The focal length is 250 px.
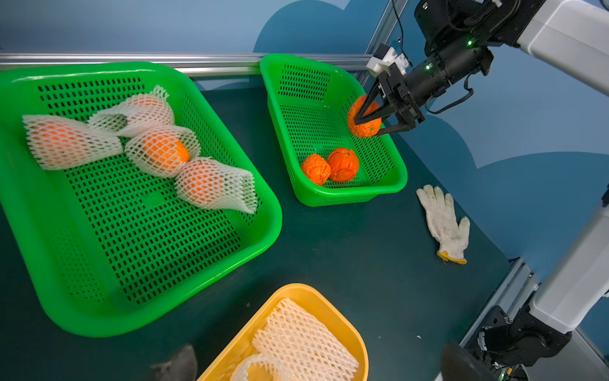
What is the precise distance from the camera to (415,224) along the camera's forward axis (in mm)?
564

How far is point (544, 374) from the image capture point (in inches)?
17.88

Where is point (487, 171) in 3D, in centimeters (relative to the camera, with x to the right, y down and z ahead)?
(49.1, -4.6, 63.4)

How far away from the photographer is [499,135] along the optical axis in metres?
0.598

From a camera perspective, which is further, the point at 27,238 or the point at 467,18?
the point at 467,18

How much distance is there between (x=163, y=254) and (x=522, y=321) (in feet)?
1.859

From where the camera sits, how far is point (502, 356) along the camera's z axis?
15.68 inches

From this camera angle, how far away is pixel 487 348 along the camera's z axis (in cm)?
42.5

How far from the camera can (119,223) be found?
37.2cm

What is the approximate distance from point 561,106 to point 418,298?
0.492m

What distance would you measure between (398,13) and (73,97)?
783mm

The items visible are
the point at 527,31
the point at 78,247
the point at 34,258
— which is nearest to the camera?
the point at 34,258

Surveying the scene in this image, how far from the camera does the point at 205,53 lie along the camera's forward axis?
0.549m

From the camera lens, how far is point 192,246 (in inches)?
15.16

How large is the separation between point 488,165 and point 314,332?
24.23 inches

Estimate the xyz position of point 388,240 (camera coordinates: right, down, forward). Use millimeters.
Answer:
(181, 102, 515)

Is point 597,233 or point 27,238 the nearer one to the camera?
point 27,238

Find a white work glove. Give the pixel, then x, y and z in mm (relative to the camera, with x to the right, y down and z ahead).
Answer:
[444, 221], at (349, 74, 585)
